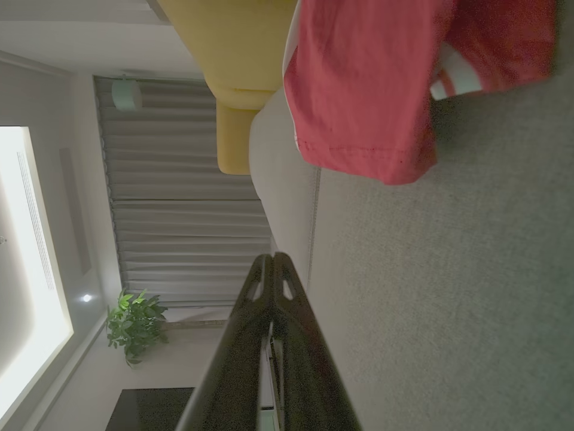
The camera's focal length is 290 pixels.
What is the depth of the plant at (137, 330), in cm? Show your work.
True size ≈ 76.2 cm
Edge pixels: (136, 298), (138, 363)
Size in pixels = √((138 − 136)² + (363 − 298)²) = 65 px
Depth = focal length × true size ÷ size in pixels = 290 × 76.2 ÷ 65 = 340.0 cm
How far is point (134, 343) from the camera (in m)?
3.423
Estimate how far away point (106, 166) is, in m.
3.497
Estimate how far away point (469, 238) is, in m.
0.141
